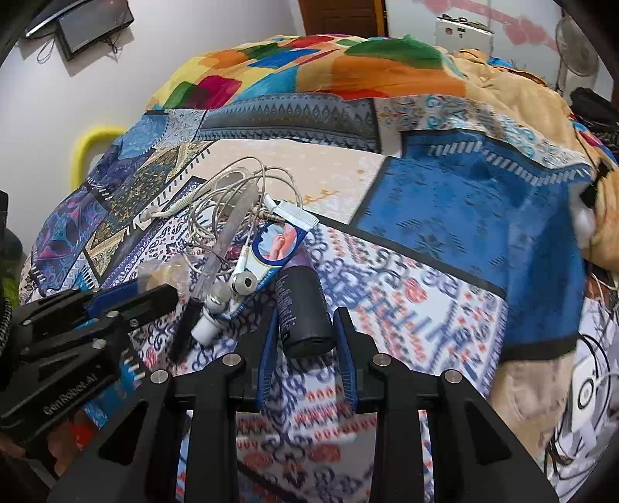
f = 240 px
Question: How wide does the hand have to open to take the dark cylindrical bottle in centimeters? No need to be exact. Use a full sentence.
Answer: The span of the dark cylindrical bottle from edge to edge is 2 centimetres.

